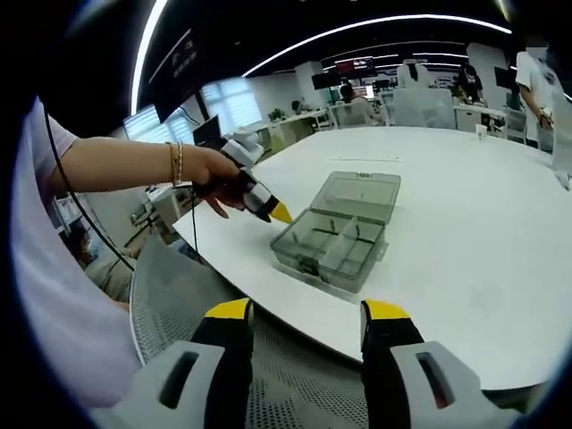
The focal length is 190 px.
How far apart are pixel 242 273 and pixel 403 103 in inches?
54.68

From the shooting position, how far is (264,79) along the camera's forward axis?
4569 millimetres

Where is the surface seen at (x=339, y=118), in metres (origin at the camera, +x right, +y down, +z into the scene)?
(0.482, -1.240, 2.068)

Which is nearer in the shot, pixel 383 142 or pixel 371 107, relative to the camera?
pixel 383 142

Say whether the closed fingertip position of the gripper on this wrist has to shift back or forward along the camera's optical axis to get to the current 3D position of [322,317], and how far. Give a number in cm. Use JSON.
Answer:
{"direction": "forward", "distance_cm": 10.1}

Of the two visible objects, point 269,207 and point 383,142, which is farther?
point 383,142

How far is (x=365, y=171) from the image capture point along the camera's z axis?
0.556 m

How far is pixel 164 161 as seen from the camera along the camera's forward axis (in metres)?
0.215

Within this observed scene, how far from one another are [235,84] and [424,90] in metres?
5.127

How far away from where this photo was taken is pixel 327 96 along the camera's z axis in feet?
11.253

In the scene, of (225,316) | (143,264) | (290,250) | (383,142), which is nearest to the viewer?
(225,316)

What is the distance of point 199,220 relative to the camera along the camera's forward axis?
628 millimetres

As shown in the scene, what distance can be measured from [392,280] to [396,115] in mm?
1286

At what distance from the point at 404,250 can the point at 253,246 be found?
1.009 ft

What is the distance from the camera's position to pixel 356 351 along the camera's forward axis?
175 mm

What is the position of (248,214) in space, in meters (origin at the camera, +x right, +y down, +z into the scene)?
(-0.151, -0.013, 0.542)

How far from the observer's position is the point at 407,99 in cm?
95.6

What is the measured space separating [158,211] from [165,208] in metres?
0.167

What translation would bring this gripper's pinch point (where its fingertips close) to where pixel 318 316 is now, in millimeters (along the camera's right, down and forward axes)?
(14, 79, 104)

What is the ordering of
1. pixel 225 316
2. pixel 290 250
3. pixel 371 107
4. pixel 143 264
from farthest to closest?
pixel 371 107 → pixel 290 250 → pixel 143 264 → pixel 225 316

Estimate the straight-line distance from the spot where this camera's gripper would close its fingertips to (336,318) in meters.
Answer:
0.128

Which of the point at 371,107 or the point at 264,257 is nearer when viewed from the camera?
the point at 264,257

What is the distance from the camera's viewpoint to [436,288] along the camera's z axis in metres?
0.199

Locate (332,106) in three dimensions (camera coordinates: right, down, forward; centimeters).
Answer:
(38.7, -132.6, 193.4)

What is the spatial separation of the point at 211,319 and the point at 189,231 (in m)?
0.602

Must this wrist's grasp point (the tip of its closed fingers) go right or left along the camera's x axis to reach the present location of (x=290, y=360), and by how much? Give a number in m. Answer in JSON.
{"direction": "left", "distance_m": 0.023}

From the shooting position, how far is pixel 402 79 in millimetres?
1540
